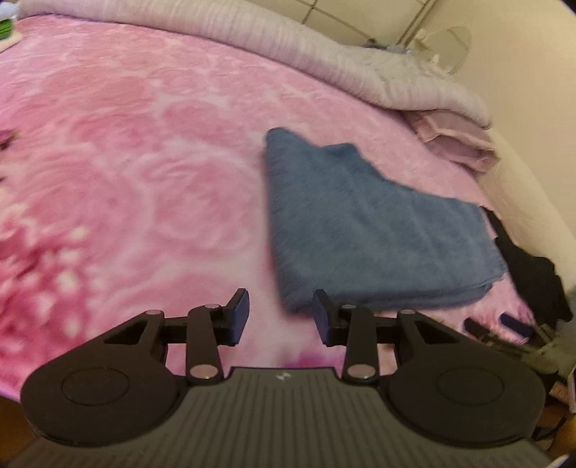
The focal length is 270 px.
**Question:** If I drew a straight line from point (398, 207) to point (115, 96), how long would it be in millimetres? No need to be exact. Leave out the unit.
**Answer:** 448

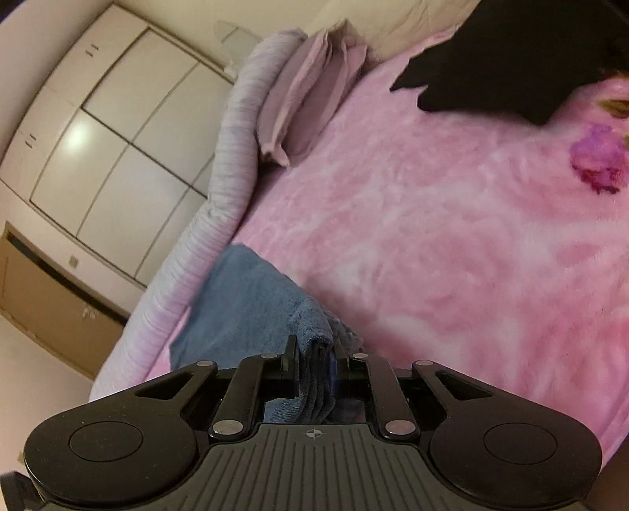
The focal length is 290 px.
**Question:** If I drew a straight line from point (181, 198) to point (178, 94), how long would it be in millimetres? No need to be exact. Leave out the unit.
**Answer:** 828

